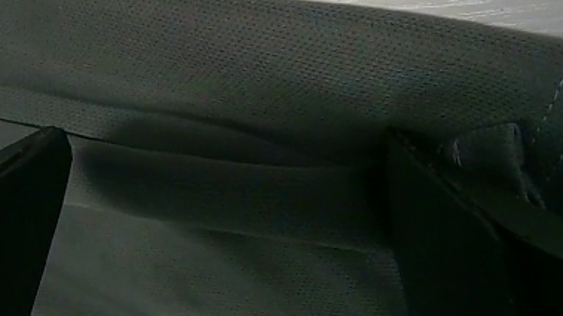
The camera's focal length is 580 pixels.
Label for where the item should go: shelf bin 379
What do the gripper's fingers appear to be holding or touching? The fingers appear to be touching a fold of dark fabric.
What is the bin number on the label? Bin 379
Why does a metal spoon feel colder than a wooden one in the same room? Metal conducts heat away from your hand faster than wood does.
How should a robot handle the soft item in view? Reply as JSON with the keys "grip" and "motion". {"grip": "gentle pinch", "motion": "slow, without tugging at the stitching"}
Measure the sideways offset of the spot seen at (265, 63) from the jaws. Right by 1.1 centimeters.
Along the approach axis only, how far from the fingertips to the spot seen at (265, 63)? 2.2 centimeters.
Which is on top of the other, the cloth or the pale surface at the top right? The cloth is on top
